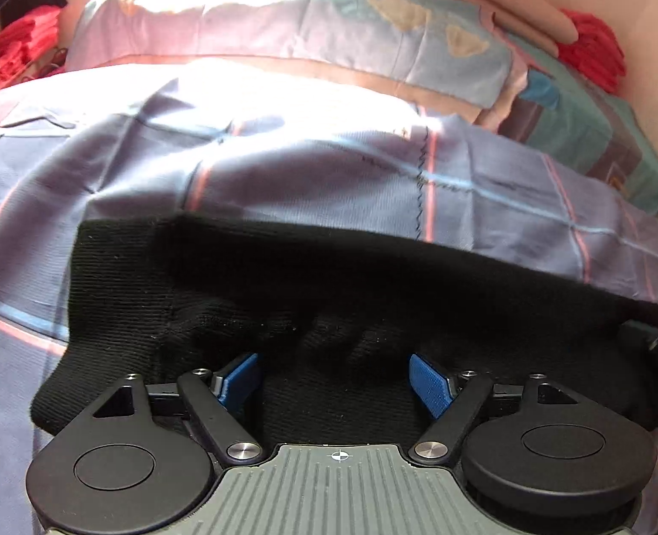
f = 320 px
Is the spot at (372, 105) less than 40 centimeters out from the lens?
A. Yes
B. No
A
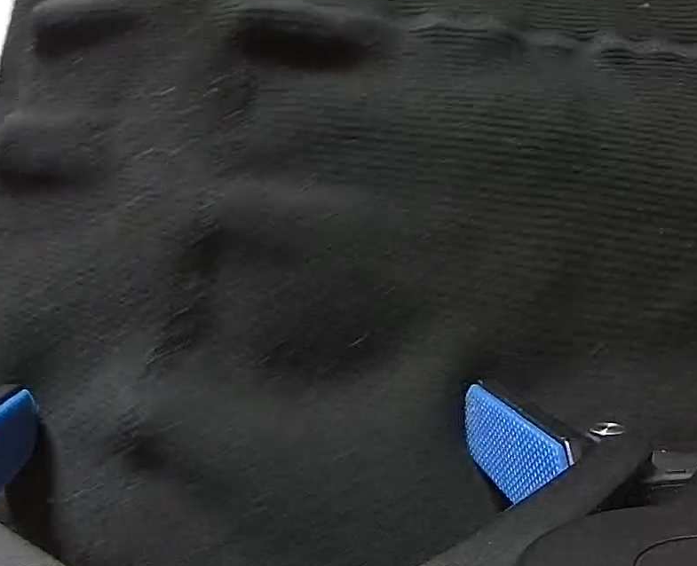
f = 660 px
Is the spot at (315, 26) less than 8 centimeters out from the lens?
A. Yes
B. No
B
